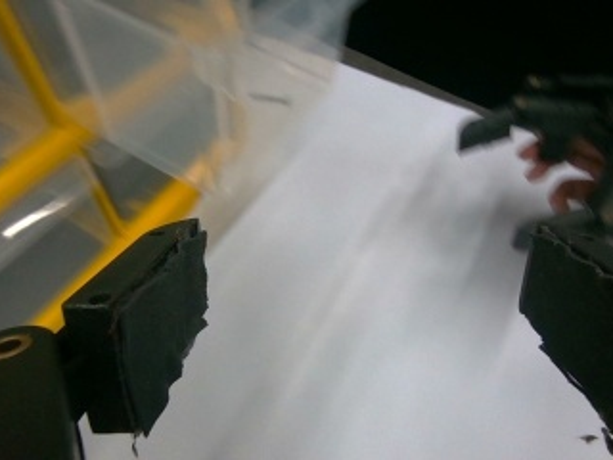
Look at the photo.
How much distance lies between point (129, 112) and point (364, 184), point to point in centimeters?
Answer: 22.7
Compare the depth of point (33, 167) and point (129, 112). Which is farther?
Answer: point (33, 167)
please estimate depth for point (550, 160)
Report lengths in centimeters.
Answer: 28.6
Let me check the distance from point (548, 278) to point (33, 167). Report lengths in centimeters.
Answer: 22.4
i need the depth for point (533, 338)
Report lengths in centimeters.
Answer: 29.1
